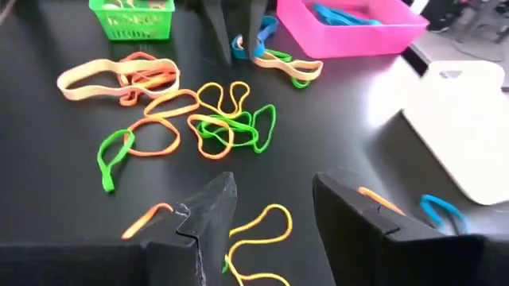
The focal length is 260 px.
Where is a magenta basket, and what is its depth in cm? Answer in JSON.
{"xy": [326, 40], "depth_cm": 43.3}
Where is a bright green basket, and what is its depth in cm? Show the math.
Position in the image: (137, 23)
Endpoints: (99, 20), (170, 20)
Span in pixels = 170 − 99 = 71 px
Actual span ≈ 9.8 cm
Depth = focal length × actual span / span in pixels = 260 × 9.8 / 71 = 35.9 cm
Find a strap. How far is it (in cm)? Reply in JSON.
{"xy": [108, 186], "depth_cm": 24.9}
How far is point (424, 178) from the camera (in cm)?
33.8
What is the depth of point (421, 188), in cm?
32.6
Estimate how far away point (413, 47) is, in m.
0.521
